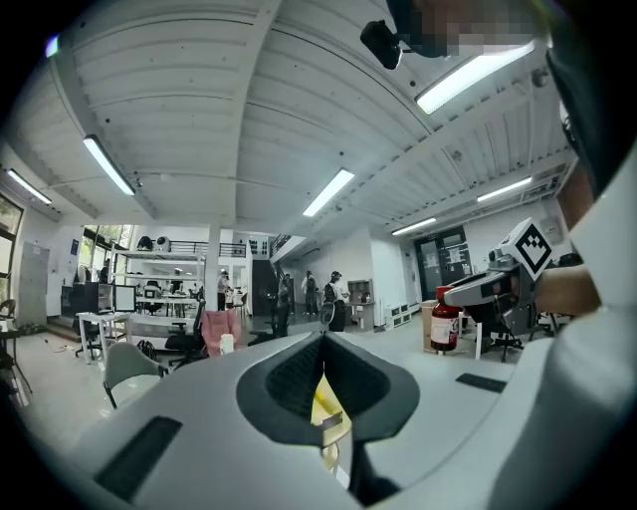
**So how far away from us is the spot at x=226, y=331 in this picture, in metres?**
Approx. 2.222 m.

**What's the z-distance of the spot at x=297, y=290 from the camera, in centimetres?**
Approx. 579.2 cm.

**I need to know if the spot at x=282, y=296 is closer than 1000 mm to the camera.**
No.

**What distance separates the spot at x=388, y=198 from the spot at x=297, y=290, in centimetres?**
Approx. 452.6 cm.

